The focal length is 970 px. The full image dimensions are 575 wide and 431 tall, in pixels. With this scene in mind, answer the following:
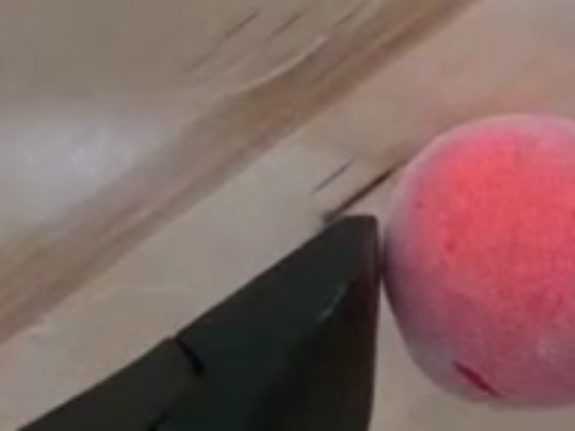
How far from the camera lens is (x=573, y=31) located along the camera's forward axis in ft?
0.369

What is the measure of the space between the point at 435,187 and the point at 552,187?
1.2cm

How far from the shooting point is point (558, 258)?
3.84 inches

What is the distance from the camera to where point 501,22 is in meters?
0.112

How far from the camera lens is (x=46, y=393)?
5.57 inches

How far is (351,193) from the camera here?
0.124 meters

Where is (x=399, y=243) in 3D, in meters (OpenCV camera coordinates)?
(0.012, 0.003, 0.106)

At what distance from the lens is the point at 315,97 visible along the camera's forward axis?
118 millimetres

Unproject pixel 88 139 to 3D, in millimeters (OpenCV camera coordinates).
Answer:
(-23, -9, 123)

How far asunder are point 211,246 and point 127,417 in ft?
0.206

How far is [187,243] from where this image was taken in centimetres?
12.9

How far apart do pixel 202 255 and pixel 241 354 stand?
0.184 feet

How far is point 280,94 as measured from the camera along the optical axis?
0.118m

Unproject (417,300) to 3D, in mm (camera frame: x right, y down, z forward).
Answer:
(14, 9, 104)

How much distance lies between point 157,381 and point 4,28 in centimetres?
6.0

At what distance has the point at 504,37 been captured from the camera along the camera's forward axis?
113mm

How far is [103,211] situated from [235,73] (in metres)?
0.025

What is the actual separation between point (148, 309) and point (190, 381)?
6.4 centimetres
